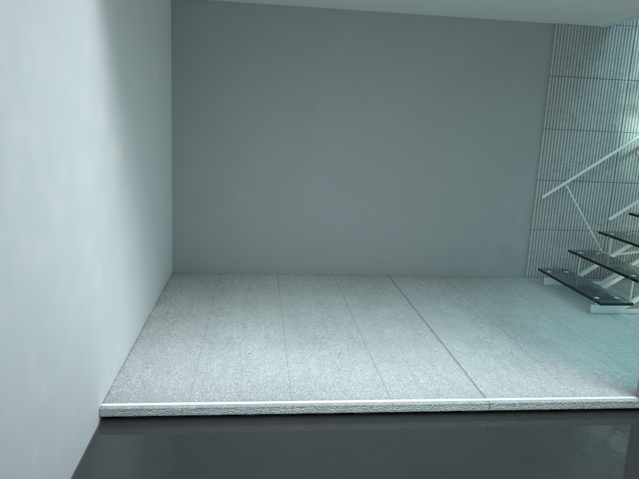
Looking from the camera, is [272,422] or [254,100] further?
[254,100]

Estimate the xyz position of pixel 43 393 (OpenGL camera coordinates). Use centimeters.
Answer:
(-84, -53, -168)

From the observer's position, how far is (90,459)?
2061mm

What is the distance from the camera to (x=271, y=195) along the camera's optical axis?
4222 millimetres

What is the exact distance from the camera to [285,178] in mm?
4207

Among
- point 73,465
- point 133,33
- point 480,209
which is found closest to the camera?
point 73,465

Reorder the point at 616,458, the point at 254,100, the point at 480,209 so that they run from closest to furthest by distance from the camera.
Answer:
the point at 616,458 → the point at 254,100 → the point at 480,209

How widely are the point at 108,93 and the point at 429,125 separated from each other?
2600mm

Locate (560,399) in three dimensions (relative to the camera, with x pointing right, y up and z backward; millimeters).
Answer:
(1107, -825, -2546)

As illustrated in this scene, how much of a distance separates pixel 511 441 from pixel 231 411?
1.18 metres

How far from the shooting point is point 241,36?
13.1 ft

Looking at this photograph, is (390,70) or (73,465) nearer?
(73,465)

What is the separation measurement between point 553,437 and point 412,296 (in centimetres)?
167

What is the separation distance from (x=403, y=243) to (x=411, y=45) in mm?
1518

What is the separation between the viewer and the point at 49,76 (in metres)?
1.67

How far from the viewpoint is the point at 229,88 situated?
159 inches

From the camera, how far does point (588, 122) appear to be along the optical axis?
4.37 meters

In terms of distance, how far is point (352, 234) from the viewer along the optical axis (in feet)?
14.3

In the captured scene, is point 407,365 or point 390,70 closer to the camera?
point 407,365

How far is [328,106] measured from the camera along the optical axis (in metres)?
4.14

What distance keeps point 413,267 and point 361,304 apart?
0.89m

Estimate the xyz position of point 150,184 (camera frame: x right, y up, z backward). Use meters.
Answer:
(-1.01, 0.21, -3.30)

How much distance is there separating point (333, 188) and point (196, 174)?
1.04 meters
